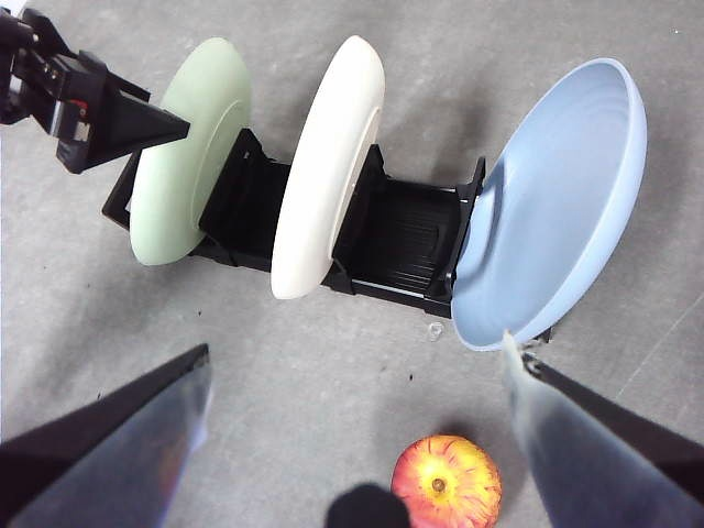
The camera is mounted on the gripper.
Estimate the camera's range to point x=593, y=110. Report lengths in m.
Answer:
Its depth is about 0.309 m.
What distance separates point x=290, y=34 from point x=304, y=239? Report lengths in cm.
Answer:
Somewhere around 40.4 cm.
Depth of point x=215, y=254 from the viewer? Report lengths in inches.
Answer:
That's 18.9 in.
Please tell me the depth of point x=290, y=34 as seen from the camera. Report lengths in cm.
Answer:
The depth is 60.4 cm.
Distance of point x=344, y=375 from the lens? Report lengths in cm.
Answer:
Close to 41.7 cm.
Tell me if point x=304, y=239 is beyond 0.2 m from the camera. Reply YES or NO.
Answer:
YES
